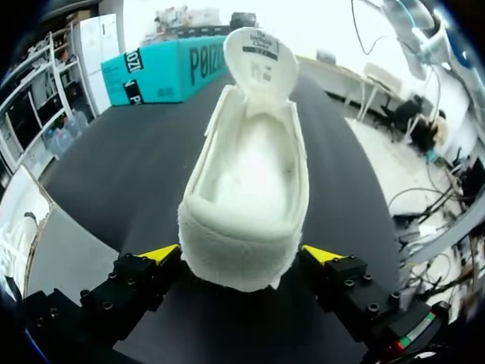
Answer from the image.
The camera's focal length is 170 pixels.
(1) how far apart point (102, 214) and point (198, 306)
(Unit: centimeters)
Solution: 16.5 centimeters
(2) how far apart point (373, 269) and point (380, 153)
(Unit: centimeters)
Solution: 236.8 centimeters
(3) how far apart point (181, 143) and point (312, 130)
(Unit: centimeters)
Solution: 24.5 centimeters
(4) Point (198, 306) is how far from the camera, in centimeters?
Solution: 11.5 centimeters
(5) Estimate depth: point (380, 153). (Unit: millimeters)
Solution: 1681 millimeters
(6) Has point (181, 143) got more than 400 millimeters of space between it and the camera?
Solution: no
